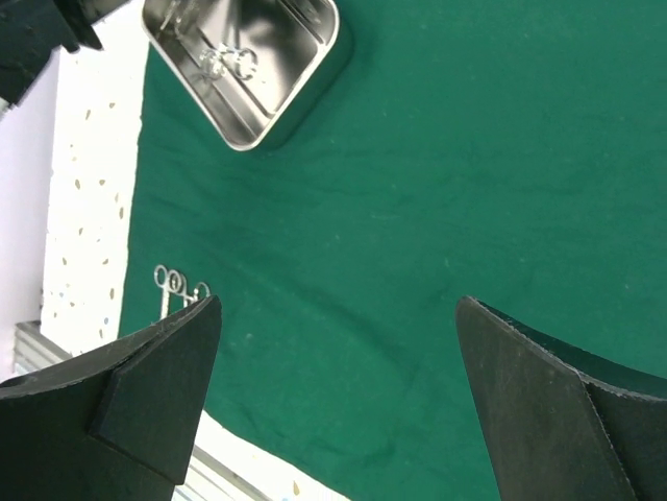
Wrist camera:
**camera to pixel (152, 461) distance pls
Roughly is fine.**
approx. 4 in

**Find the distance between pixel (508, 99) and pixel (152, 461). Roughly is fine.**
approx. 13 in

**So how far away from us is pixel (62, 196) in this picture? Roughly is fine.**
approx. 25 in

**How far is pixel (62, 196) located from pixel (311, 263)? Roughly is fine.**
approx. 19 in

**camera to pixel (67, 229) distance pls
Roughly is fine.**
approx. 25 in

